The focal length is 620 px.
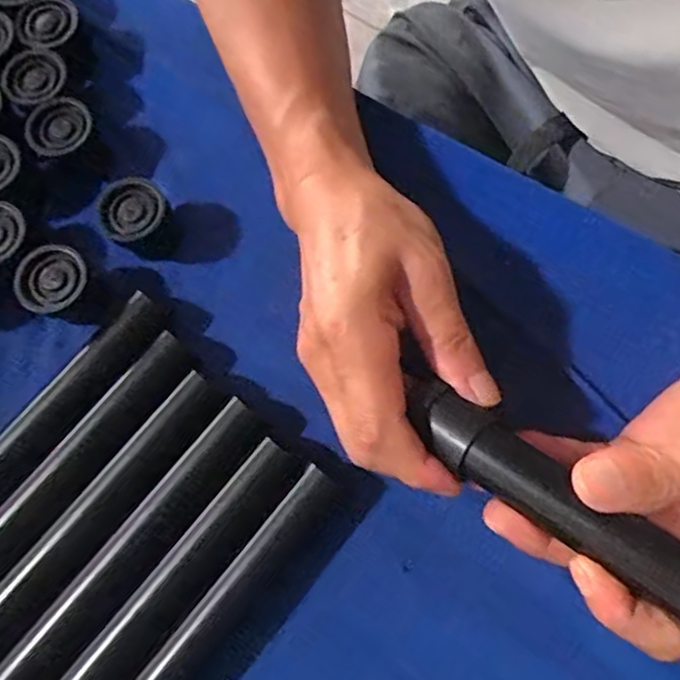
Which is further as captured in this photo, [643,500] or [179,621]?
[179,621]

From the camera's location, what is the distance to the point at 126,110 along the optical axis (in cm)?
36.3

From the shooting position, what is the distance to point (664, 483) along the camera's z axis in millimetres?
215

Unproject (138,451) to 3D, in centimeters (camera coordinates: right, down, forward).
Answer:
(-9.5, 5.3, 30.2)

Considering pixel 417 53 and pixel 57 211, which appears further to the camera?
pixel 417 53

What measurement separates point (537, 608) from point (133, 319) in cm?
24.0

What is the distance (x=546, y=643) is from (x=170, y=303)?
0.246m

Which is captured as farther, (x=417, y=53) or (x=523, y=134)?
(x=417, y=53)

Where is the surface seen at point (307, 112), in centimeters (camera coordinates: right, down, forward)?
(-1.5, -10.8, 29.3)

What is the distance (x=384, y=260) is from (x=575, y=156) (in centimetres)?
21.8

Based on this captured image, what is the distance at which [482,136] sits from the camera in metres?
0.423

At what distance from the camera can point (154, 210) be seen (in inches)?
12.61

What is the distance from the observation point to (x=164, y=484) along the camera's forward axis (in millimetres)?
296

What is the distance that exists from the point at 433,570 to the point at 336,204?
0.176 meters

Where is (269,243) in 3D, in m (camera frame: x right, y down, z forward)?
(-0.039, -0.054, 0.347)

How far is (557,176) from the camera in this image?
421mm

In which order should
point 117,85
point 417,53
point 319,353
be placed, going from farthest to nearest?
point 417,53
point 117,85
point 319,353

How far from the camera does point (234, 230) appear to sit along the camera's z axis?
34.9cm

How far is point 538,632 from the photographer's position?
28.2cm

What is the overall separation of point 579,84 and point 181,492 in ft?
0.979

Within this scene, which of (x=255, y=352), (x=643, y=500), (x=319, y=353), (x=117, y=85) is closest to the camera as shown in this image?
(x=643, y=500)

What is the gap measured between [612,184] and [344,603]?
0.998 feet

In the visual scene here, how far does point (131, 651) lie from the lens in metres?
0.279
